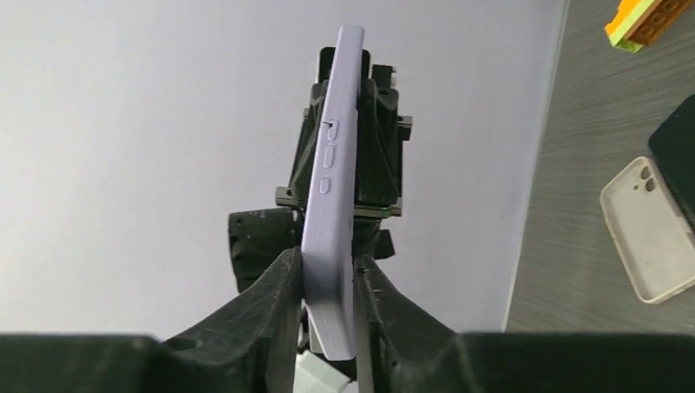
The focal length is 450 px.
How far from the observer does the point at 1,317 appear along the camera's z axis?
64.7 cm

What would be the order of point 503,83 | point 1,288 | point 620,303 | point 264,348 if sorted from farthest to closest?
1. point 503,83
2. point 1,288
3. point 620,303
4. point 264,348

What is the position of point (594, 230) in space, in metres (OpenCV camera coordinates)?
(0.305, 0.043, 0.562)

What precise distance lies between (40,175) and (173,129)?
20.7cm

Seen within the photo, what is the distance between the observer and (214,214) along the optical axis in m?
0.701

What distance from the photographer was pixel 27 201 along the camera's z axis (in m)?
0.654

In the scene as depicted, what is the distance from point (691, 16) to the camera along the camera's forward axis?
0.490 m

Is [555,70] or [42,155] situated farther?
[555,70]

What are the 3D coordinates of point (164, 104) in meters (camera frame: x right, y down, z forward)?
(-0.282, -0.141, 0.690)

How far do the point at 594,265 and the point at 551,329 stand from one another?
0.363 ft

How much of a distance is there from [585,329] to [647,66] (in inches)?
12.52

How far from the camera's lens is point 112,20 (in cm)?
67.8

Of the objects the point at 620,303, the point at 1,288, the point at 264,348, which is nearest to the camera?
the point at 264,348

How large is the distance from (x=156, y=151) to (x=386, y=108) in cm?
50.3

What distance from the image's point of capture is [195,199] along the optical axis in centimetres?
69.6

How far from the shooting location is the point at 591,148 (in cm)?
59.9

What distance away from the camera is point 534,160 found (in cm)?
77.7

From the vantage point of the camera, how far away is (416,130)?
76.0 centimetres

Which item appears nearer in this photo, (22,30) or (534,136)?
(22,30)

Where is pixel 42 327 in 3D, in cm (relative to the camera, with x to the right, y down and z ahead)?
(-46.2, 19.9, 65.7)

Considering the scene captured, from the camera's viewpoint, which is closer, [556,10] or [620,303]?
[620,303]

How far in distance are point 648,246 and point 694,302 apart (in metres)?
0.073

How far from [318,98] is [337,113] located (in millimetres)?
111
